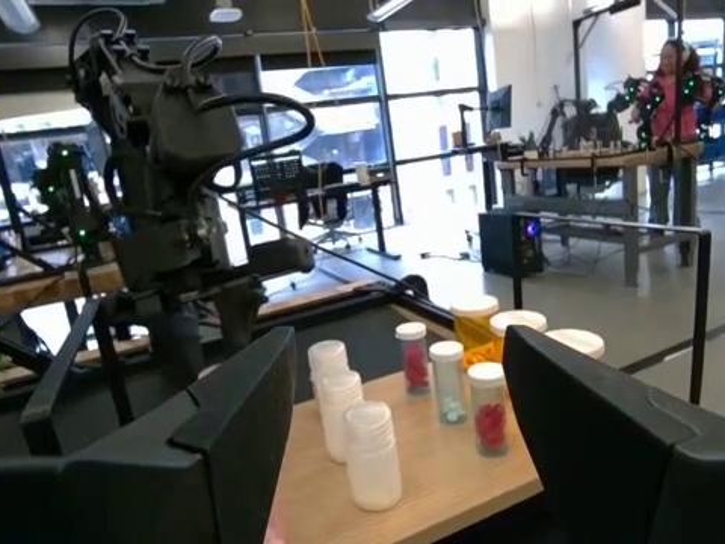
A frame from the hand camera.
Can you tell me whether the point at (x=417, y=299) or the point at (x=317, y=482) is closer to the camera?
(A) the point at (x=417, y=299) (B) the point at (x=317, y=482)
(B) the point at (x=317, y=482)
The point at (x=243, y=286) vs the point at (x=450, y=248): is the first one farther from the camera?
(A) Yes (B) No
(B) No
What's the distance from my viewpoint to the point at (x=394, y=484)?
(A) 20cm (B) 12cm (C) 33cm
(C) 33cm
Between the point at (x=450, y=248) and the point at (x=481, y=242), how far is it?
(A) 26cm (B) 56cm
(A) 26cm
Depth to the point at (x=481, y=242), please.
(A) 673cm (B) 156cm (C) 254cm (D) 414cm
(D) 414cm
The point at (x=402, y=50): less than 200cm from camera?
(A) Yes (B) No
(B) No
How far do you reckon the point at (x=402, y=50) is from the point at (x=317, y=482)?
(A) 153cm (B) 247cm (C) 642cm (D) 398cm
(D) 398cm
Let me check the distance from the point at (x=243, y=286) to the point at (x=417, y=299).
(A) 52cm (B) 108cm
(A) 52cm
